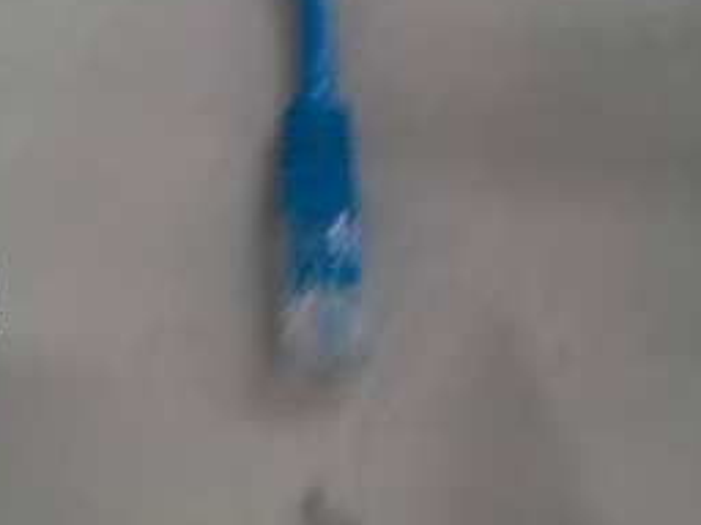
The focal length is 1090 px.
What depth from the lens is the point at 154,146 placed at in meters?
0.15

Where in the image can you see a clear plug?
(324, 310)

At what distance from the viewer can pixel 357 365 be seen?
134 mm

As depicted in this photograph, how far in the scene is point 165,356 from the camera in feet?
0.43

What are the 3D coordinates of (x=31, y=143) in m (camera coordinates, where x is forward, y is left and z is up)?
(0.145, 0.043, 0.016)

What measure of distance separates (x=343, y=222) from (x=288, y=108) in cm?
2.0

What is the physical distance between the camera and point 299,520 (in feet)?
0.41

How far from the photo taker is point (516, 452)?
5.14 inches

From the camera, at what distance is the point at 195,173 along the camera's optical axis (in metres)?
0.14

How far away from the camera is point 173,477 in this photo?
12.4 cm

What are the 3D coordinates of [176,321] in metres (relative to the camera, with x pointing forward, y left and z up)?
(0.134, 0.022, -0.007)

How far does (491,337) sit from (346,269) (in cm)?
2.0

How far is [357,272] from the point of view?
5.47 inches

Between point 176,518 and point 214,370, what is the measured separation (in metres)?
0.02

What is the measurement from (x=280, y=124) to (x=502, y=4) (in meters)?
0.04
